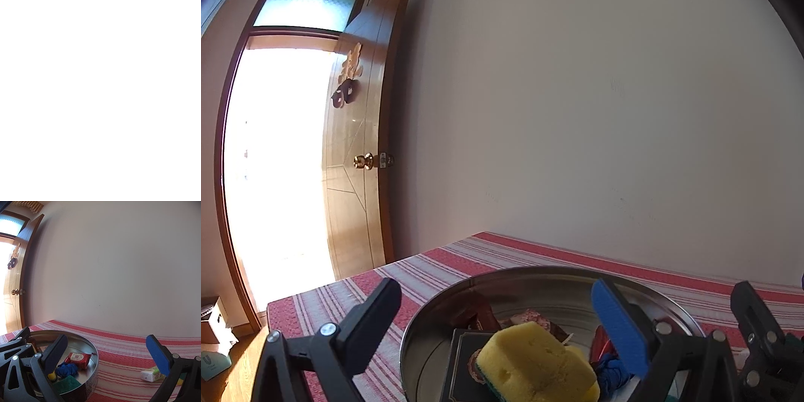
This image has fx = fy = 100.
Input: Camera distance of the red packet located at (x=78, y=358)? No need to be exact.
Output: Approximately 20 centimetres.
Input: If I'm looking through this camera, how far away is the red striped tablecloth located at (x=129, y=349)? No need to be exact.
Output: Approximately 31 centimetres.
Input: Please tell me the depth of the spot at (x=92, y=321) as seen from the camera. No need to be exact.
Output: Approximately 53 centimetres.
